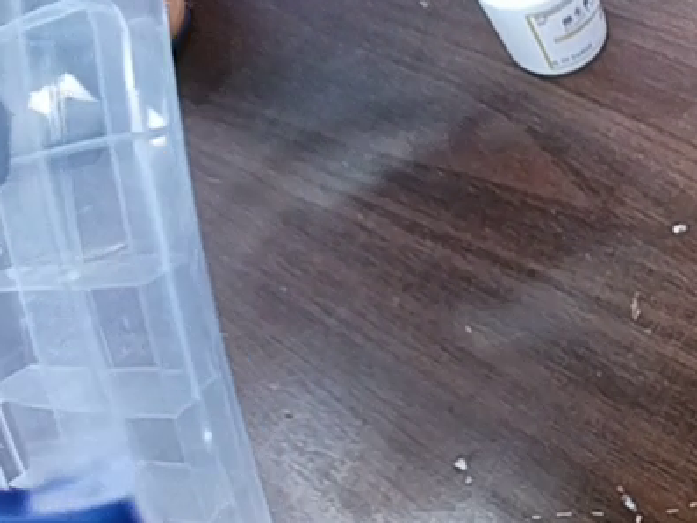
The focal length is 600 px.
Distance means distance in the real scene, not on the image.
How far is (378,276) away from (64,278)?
0.12m

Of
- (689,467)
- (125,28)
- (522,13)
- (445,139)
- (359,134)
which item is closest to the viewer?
(125,28)

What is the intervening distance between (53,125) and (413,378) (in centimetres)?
12.5

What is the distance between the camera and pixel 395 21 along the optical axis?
0.22m

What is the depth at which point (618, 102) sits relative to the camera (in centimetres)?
16.2

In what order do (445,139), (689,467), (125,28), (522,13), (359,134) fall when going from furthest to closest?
(359,134), (445,139), (522,13), (689,467), (125,28)

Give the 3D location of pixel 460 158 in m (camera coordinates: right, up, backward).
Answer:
(0.036, 0.033, -0.187)

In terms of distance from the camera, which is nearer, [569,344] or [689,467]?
[689,467]

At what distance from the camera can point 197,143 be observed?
0.27 meters

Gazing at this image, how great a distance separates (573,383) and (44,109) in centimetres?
14.0

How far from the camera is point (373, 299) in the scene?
192 mm

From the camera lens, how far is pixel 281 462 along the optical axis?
19.5 cm

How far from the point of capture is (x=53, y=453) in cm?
9.3

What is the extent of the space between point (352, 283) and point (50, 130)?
12.2 centimetres

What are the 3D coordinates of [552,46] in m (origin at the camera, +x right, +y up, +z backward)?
(0.059, 0.064, -0.160)

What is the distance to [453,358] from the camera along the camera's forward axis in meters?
0.17

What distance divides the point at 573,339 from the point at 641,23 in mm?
104

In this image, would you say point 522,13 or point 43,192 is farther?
point 522,13

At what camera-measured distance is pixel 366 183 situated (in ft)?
0.68

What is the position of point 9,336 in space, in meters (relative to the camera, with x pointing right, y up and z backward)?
(-0.059, -0.013, -0.092)

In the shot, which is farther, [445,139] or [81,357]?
[445,139]

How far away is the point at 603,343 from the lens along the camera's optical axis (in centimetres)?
14.8

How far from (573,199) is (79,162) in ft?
0.43
